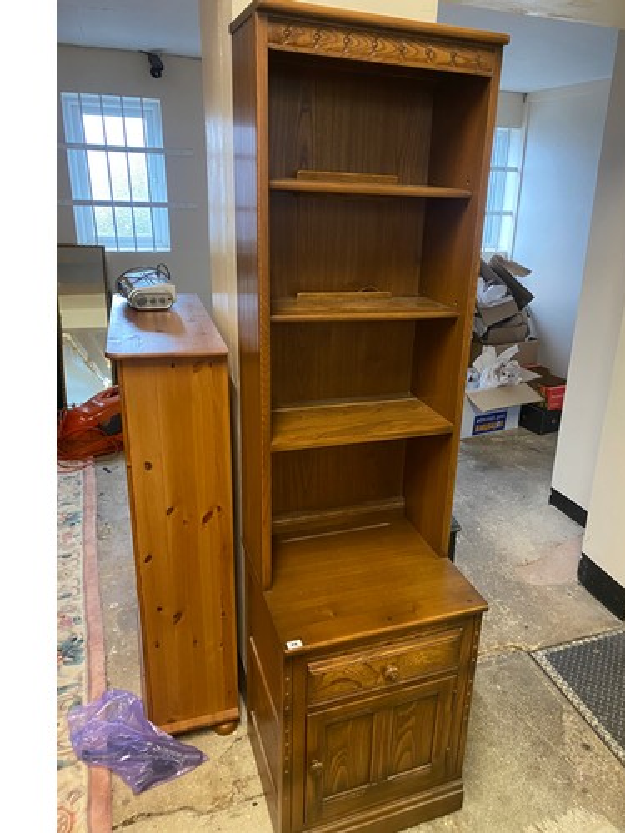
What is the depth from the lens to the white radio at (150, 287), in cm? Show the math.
Edges: (116, 287), (176, 288)
Actual size across the line of sight ≈ 19.8 cm
Size in the image = √((176 - 116)² + (288 - 287)²) = 60 px
Focal length ≈ 630 px
Distance from the camera = focal length · actual size / size in the image = 630 · 19.8 / 60 = 207.9 cm
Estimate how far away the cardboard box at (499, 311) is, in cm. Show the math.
Edges: (475, 316), (518, 308)
Actual size across the line of sight ≈ 32.1 cm
Size in the image = √((518 - 475)² + (316 - 308)²) = 44 px
Distance from the camera = focal length · actual size / size in the image = 630 · 32.1 / 44 = 459.6 cm
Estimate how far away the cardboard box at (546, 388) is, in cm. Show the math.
Edges: (547, 368), (547, 410)
Actual size across the line of sight ≈ 30.8 cm
Size in the image = 410 - 368 = 42 px
Distance from the camera = focal length · actual size / size in the image = 630 · 30.8 / 42 = 462.0 cm
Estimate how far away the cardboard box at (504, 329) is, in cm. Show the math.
Edges: (482, 343), (529, 320)
Actual size across the line of sight ≈ 39.0 cm
Size in the image = √((529 - 482)² + (343 - 320)²) = 52 px
Distance from the camera = focal length · actual size / size in the image = 630 · 39.0 / 52 = 472.5 cm
